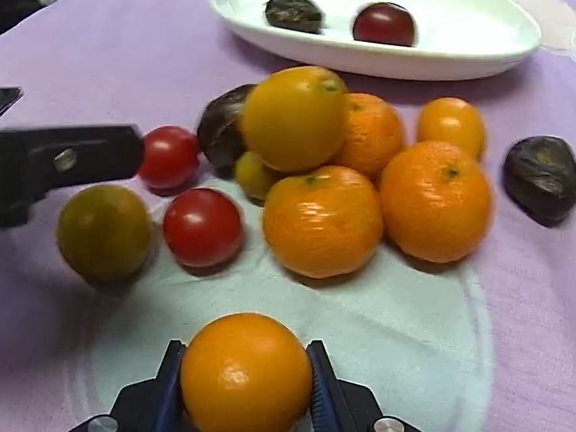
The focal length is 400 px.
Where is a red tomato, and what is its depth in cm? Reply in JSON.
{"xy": [204, 220], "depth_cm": 14.2}
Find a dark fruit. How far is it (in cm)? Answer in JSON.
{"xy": [542, 176], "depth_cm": 14.0}
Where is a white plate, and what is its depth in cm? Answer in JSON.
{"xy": [473, 33], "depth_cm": 24.7}
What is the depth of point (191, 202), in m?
0.144
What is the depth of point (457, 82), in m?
0.214
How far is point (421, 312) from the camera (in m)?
0.134
